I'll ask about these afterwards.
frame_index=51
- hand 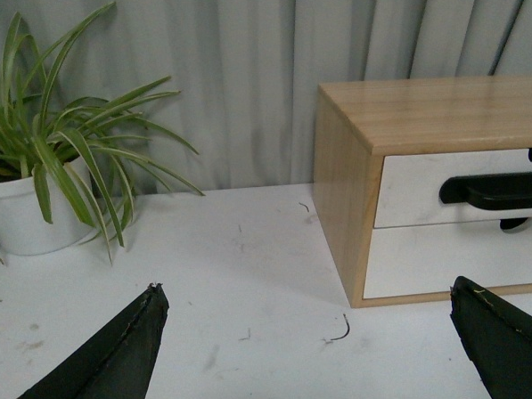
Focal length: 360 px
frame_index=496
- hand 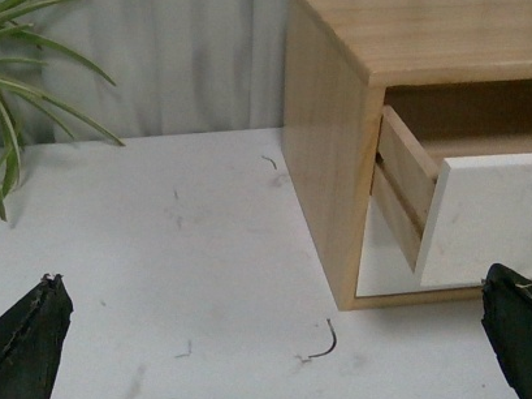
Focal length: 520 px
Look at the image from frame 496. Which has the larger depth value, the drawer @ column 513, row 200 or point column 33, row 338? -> the drawer @ column 513, row 200
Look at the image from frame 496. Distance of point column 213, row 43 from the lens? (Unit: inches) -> approx. 23.2 inches
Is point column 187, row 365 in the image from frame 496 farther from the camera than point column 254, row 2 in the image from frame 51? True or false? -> false
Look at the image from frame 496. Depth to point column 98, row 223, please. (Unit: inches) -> approx. 20.1 inches
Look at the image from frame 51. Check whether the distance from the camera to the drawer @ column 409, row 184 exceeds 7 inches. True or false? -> true
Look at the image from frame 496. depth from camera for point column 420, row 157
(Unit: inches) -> approx. 11.6 inches
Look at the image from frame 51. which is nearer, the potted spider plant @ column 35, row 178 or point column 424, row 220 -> point column 424, row 220
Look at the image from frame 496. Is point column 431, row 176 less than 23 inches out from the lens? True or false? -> true
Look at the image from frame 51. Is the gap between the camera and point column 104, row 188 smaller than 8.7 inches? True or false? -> false
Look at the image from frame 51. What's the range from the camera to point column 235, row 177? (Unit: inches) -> approx. 25.7 inches
